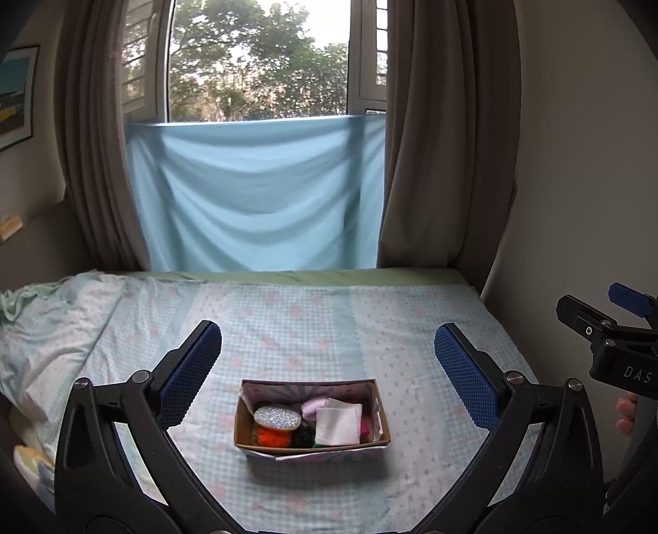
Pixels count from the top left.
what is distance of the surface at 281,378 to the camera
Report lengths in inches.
About 24.5in.
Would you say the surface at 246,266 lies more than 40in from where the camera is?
Yes.
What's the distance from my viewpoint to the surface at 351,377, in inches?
About 25.0in.
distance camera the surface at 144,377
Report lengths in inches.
About 2.5in.
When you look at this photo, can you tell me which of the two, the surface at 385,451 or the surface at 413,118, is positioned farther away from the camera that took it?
The surface at 413,118.
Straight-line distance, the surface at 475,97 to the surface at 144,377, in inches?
About 43.0in.
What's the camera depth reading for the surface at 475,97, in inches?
About 28.0in.
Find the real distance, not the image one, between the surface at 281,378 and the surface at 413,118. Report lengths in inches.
About 36.1in.
